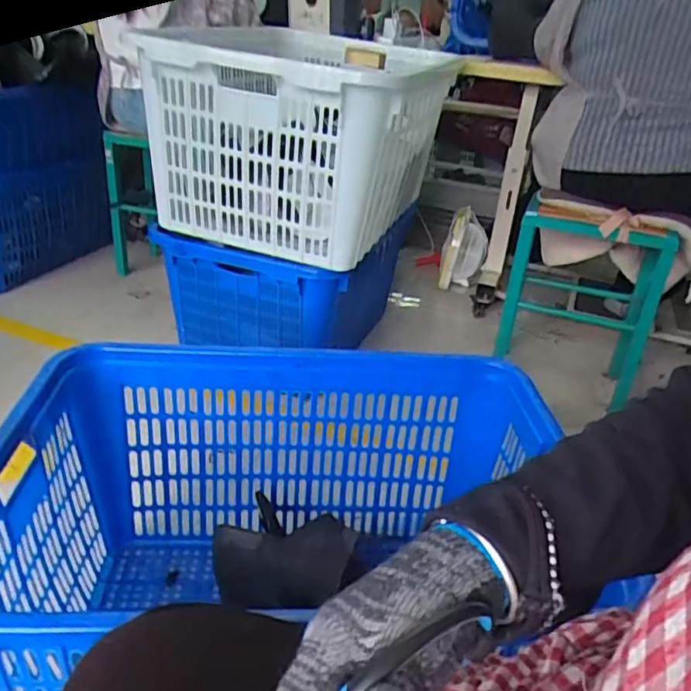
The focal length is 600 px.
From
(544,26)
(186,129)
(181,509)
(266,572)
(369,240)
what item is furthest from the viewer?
(369,240)

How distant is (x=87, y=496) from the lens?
3.188 ft

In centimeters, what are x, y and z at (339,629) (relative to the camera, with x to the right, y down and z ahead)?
(-0.3, 13.2, 28.0)

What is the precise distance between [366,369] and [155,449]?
1.280 ft

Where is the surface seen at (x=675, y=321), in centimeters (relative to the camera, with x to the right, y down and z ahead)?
(113.7, -8.4, 206.7)

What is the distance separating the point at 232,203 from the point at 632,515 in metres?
1.107

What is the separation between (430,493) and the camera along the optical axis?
1094 millimetres

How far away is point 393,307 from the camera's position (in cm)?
214.5

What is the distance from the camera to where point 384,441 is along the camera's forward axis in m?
1.050

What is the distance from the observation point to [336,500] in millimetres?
1096

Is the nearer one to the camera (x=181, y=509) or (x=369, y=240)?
(x=181, y=509)

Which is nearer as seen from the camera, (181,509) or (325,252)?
(181,509)

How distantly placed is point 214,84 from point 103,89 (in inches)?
37.43

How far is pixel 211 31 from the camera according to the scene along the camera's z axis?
1660mm

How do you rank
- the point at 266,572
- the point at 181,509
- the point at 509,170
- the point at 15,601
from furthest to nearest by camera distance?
the point at 509,170
the point at 181,509
the point at 266,572
the point at 15,601

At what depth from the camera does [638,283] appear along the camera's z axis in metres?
1.604

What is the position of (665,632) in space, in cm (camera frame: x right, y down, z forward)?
(10.5, 9.4, 19.7)

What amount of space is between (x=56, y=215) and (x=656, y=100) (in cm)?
177.2

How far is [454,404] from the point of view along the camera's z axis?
3.361ft

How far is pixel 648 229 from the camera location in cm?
139.1

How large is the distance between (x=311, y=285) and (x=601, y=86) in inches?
30.43

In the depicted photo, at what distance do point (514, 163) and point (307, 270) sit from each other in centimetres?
92.5

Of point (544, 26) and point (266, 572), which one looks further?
point (544, 26)
